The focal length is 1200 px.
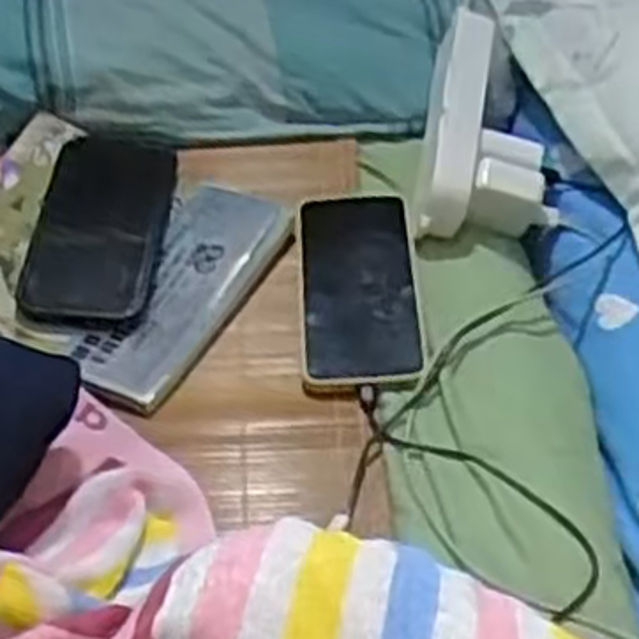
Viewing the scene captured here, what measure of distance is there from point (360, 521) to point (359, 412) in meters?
0.077

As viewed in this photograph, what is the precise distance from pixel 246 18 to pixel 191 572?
21.63 inches

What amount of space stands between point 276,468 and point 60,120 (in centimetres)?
32.0

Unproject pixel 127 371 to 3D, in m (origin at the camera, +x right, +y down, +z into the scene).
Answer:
(-0.117, 0.032, 0.731)

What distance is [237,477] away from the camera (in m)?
0.696

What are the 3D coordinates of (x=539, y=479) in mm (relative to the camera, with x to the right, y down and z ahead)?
(124, 90, 673)

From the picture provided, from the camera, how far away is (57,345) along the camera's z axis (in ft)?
2.433

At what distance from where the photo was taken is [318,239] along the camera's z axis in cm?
82.4

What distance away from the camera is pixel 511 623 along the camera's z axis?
0.450m

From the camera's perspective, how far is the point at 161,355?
2.426 ft

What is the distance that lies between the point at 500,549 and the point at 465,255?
247 mm

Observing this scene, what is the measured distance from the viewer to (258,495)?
0.687 meters

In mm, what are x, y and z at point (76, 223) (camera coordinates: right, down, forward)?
(-163, -64, 809)

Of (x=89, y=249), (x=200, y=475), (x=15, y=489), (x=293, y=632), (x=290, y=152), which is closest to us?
(x=293, y=632)

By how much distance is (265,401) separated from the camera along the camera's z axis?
2.401 feet

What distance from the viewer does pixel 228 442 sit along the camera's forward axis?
71.3 cm

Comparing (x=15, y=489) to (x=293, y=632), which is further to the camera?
(x=15, y=489)

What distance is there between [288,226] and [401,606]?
429 millimetres

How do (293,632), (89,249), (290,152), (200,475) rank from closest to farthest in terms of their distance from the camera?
(293,632) → (200,475) → (89,249) → (290,152)

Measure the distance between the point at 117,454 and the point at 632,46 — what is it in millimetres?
451

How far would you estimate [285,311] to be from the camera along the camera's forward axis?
778 millimetres

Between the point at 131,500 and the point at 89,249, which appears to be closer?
the point at 131,500

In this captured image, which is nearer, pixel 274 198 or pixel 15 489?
pixel 15 489
